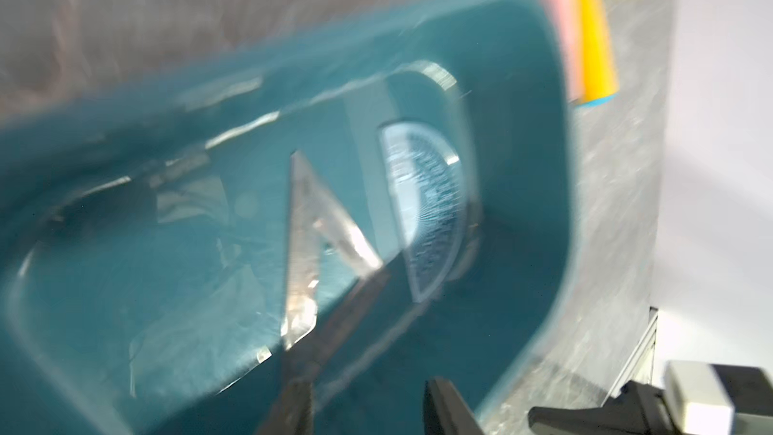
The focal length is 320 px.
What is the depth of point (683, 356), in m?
0.59
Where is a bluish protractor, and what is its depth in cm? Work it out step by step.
Position in the image: (431, 208)
Endpoints: (414, 121), (444, 278)
Span in pixels = sqrt((444 - 414)^2 + (278 - 121)^2) = 160 px
Actual span ≈ 10.0 cm
Distance from the camera = focal length * actual span / span in pixels = 320 * 10.0 / 160 = 20.0 cm
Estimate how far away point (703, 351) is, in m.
0.56
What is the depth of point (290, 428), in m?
0.07
